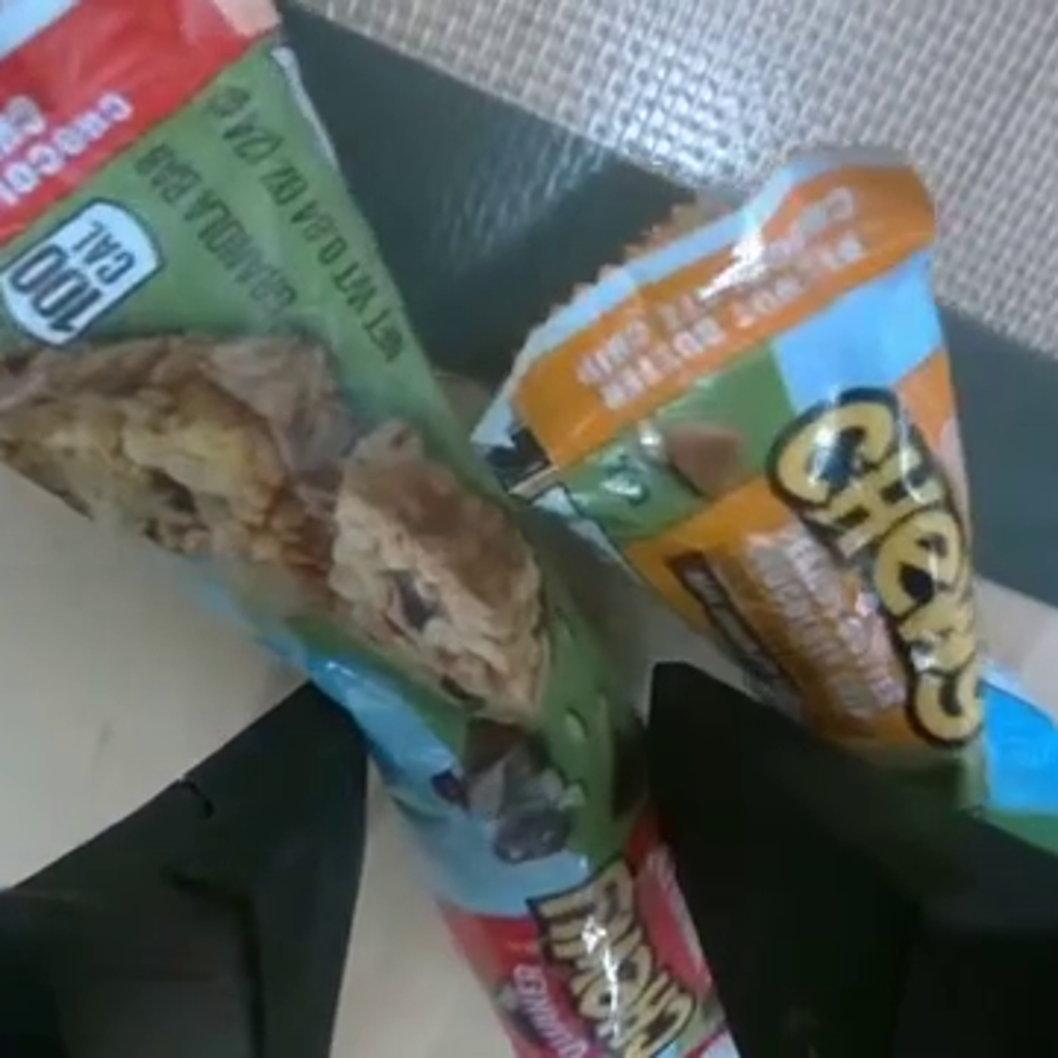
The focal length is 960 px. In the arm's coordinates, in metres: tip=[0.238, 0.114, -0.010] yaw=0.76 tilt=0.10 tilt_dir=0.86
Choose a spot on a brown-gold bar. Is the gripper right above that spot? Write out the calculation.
Brown-gold bar: pixel (803, 504)
Going straight down, the gripper lands at: (508, 697)
Error right in the image ≈ 0.017 m
Error up in the image ≈ 0.032 m
Image right, in the arm's axes = (cos(yaw), sin(yaw)) = (cos(0.76), sin(0.76)) = (0.725, 0.689)
Image up, in the arm's axes = (-sin(yaw), cos(yaw)) = (-0.689, 0.725)
Move = error right · image right + error up · image up = 0.017 · (0.725, 0.689) + 0.032 · (-0.689, 0.725) = (-0.010, 0.035) m
Goal = tip + move = (0.238, 0.114) + (-0.010, 0.035) = (0.228, 0.149) m
Length of the move = √((-0.010)² + 0.035²) = 0.036 m
Lined up (within 0.02 m)? 0.036 ≥ 0.02, so no
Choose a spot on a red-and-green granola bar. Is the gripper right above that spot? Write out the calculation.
Red-and-green granola bar: pixel (154, 383)
Going straight down, the gripper lands at: (508, 697)
Error right in the image ≈ -0.032 m
Error up in the image ≈ 0.040 m
Image right, in the arm's axes = (cos(yaw), sin(yaw)) = (cos(0.76), sin(0.76)) = (0.725, 0.689)
Image up, in the arm's axes = (-sin(yaw), cos(yaw)) = (-0.689, 0.725)
Move = error right · image right + error up · image up = -0.032 · (0.725, 0.689) + 0.040 · (-0.689, 0.725) = (-0.051, 0.007) m
Goal = tip + move = (0.238, 0.114) + (-0.051, 0.007) = (0.187, 0.121) m
Length of the move = √((-0.051)² + 0.007²) = 0.051 m
Lined up (within 0.02 m)? 0.051 ≥ 0.02, so no
